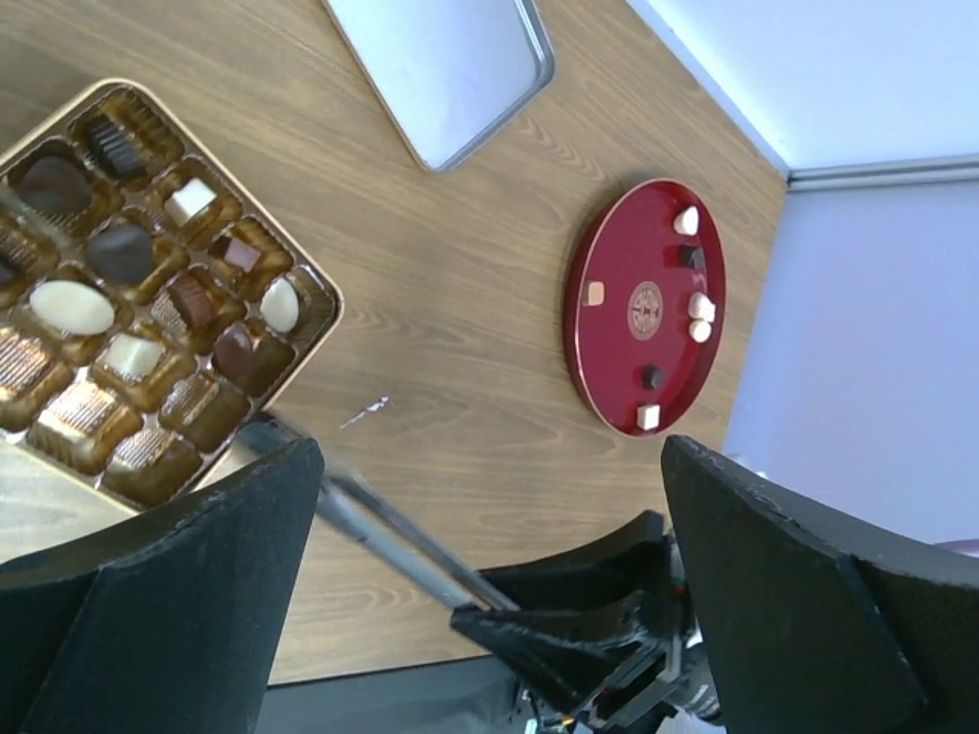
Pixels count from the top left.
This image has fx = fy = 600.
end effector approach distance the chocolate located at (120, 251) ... 18.6 cm
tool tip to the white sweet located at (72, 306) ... 29.7 cm
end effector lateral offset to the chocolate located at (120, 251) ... 21.0 cm to the left
